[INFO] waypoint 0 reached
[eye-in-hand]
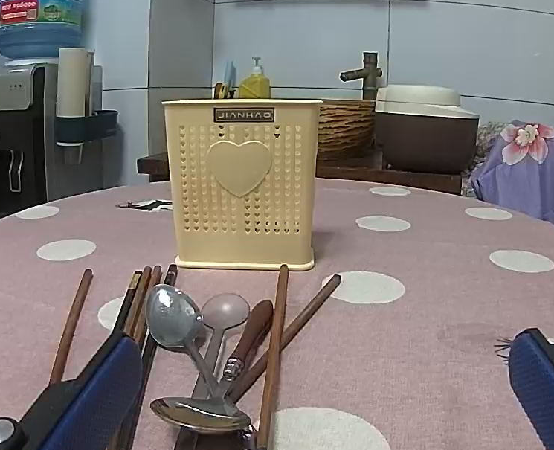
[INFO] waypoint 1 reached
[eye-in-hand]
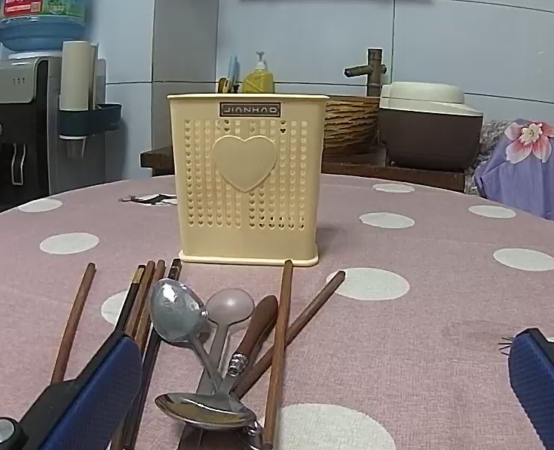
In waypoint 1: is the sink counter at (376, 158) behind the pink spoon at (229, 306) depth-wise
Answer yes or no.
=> yes
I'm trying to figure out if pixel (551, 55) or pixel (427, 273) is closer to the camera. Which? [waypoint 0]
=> pixel (427, 273)
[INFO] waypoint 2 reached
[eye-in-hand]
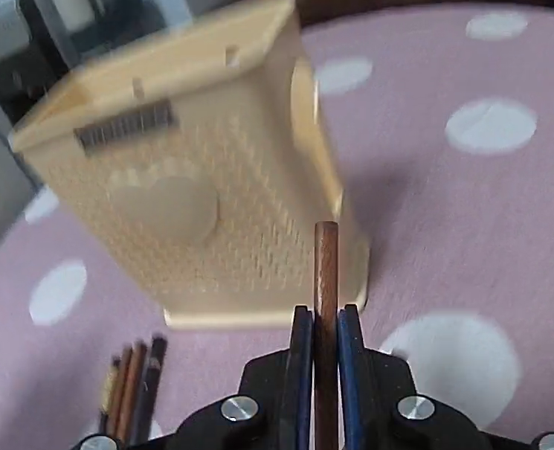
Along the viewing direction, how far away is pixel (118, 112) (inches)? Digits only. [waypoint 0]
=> 46.8
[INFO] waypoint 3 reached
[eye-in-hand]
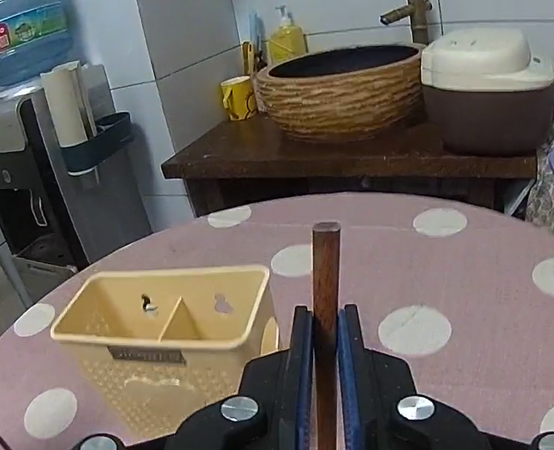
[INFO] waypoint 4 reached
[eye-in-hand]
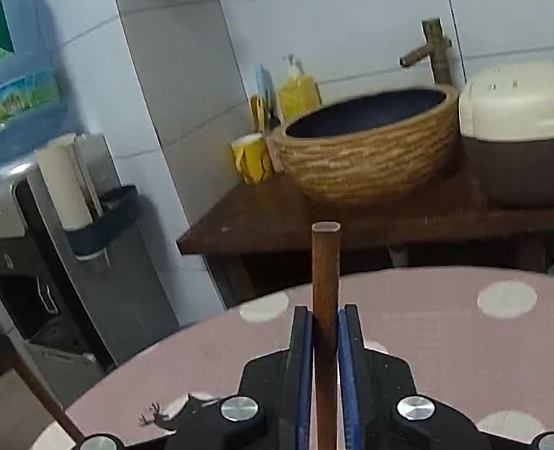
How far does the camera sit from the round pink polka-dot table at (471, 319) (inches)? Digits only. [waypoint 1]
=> 12.4
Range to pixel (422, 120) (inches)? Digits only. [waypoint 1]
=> 35.0
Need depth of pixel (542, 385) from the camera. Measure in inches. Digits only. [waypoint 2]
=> 6.8
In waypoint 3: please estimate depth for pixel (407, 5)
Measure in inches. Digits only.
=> 41.1
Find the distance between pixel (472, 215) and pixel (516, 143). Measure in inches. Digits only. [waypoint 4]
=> 5.8
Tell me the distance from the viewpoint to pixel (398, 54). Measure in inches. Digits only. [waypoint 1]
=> 51.9
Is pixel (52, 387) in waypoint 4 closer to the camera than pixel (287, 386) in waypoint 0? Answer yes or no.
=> no
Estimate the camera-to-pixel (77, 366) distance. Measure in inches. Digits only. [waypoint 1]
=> 10.1
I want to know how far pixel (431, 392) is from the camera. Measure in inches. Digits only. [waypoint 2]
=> 7.7
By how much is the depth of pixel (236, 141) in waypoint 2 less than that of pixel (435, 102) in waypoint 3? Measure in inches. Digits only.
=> 21.3
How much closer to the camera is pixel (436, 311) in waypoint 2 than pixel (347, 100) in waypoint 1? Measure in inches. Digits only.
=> 31.6
